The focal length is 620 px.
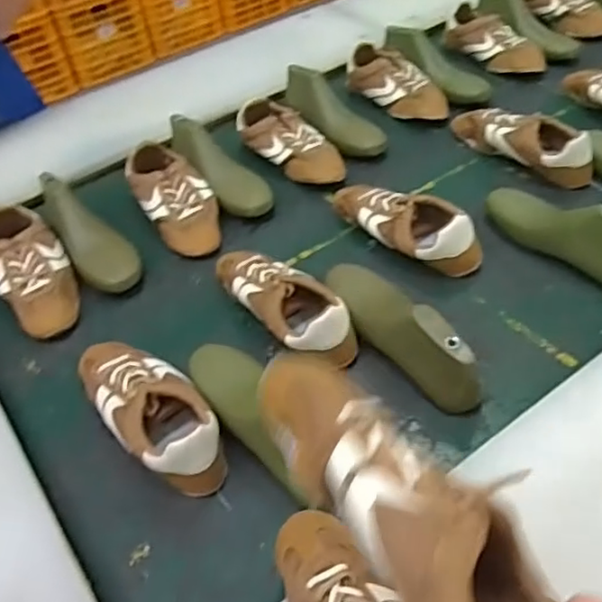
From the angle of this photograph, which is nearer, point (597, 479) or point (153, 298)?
point (597, 479)

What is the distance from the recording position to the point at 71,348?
0.883 m

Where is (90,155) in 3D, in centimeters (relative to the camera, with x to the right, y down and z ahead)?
(-41.7, -28.7, 126.8)

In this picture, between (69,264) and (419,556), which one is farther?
(69,264)

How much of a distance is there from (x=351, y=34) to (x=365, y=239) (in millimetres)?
683

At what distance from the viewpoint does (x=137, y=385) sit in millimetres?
716

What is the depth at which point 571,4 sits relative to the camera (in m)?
1.379

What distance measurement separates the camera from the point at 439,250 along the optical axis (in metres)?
0.847

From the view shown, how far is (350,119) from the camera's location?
3.760 ft

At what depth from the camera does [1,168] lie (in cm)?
116.2

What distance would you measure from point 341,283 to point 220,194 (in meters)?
0.294

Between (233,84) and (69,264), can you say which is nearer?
(69,264)

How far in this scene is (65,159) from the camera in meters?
1.236

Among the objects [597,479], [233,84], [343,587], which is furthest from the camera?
[233,84]

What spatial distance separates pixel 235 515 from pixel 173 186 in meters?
0.580

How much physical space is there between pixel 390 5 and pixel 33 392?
1154 millimetres

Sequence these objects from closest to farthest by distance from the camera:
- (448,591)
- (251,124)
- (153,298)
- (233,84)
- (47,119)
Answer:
(448,591) → (153,298) → (251,124) → (47,119) → (233,84)

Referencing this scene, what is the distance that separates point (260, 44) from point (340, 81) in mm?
228

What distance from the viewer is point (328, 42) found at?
1.424 m

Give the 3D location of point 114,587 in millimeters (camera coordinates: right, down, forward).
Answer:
(-186, 286, 610)

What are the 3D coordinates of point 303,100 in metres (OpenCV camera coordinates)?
(0.005, -0.370, 1.174)

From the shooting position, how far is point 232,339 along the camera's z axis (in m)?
0.881

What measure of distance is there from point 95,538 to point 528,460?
45.7 centimetres
